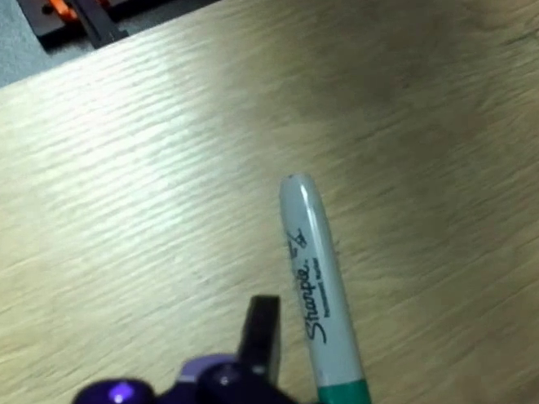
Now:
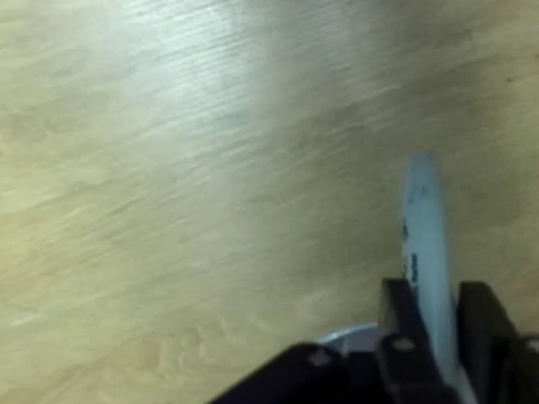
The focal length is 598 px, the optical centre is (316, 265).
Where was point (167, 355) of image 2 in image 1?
out of view
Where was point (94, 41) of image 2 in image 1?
[151, 357]
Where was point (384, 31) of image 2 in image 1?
out of view
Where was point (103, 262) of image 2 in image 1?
out of view
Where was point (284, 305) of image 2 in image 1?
out of view
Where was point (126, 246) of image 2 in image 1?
out of view
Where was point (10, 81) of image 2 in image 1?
out of view
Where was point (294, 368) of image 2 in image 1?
on the gripper
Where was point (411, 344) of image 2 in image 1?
on the gripper
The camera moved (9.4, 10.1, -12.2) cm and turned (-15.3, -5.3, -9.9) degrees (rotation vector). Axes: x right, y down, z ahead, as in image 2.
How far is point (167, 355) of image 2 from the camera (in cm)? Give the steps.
Match in image 1: out of view, so can't triangulate
Depth by eye ≈ 40.1 cm
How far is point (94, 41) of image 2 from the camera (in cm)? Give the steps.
Match in image 1: (151, 357)
Lens distortion: small
With the camera's turn undone = (151, 357) rotated by (15.3, 5.3, 9.9) degrees = (210, 172)
Parallax in y = 172 − 41 = 131 px
Pixels from centre = 172 − 265 = -93 px
Depth = (focal length × move down − pixels from centre × move ahead) / parallax = (598 × 10.1 − (-93) × (-12.2)) / 131 = (6039.8 − 1134.6) / 131 = 4905.2 / 131 = 37.4 cm
